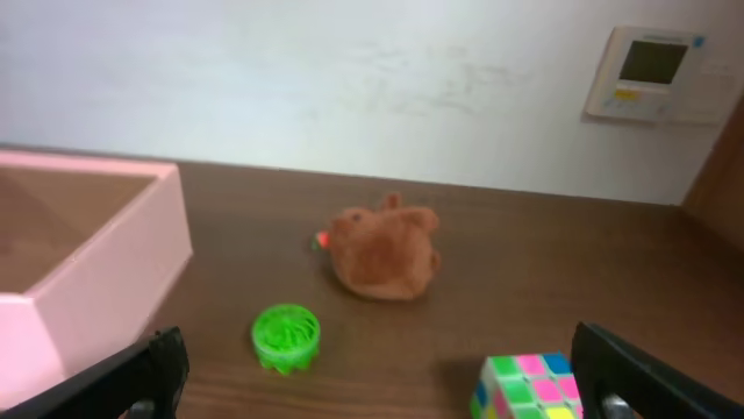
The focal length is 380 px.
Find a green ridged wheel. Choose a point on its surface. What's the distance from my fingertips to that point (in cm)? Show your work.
Where the fingertips would meet: at (367, 346), depth ≈ 9.5 cm
Green ridged wheel: at (285, 335), depth ≈ 29.5 cm
Ahead = object depth - fingertip depth = 29.5 - 9.5 = 20.0 cm
Right of the fingertips ≈ -6.5 cm
Down from the fingertips ≈ 6.5 cm
Total distance = sqrt(ahead^2 + right^2 + down^2) = sqrt(20.0^2 + (-6.5)^2 + 6.5^2) = 22.0 cm
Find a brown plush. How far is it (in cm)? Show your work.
Pixel: (384, 251)
Opposite edges: (332, 270), (433, 235)
Span in pixels = sqrt((433 - 332)^2 + (270 - 235)^2) = 107 px
Real span ≈ 10.3 cm
Distance from the camera = focal length * real span / span in pixels = 380 * 10.3 / 107 = 36.6 cm
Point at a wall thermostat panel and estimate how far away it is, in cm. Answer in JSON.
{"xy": [650, 73], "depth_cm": 52.9}
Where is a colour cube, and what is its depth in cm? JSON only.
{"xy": [529, 388], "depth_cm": 23.4}
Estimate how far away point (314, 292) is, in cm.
37.6
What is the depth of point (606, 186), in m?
0.631
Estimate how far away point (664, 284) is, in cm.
44.3
